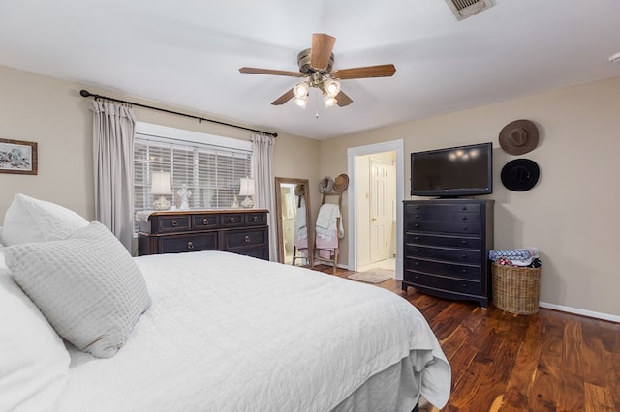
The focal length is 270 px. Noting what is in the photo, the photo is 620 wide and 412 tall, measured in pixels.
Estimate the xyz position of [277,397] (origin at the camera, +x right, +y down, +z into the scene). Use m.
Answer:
(-0.08, 0.50, 0.71)

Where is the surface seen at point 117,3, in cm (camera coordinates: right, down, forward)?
(-118, -125, 167)

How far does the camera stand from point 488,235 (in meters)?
3.16

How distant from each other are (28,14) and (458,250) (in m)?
4.21

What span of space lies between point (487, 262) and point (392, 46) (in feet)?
8.47

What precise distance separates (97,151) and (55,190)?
0.52 m

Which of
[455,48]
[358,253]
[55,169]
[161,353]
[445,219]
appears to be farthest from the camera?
[358,253]

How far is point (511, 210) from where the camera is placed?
3275mm

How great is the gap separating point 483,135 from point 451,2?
2282 mm

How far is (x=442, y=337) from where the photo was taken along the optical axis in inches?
95.3

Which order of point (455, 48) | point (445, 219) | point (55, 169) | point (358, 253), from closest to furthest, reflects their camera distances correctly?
point (455, 48), point (55, 169), point (445, 219), point (358, 253)

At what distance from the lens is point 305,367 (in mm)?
799

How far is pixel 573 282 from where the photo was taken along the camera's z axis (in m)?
2.92

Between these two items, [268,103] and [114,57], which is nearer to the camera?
[114,57]

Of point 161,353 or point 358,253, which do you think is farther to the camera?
point 358,253

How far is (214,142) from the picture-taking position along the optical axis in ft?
12.4

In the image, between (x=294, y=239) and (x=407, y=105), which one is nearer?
(x=407, y=105)

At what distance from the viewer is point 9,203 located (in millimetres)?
2412

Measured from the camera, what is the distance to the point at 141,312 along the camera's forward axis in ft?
3.26

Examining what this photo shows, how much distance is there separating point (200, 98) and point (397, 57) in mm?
2181

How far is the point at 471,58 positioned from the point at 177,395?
2.90 metres

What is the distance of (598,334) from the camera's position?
246 cm

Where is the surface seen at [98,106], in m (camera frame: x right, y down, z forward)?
(-2.17, -1.02, 2.79)
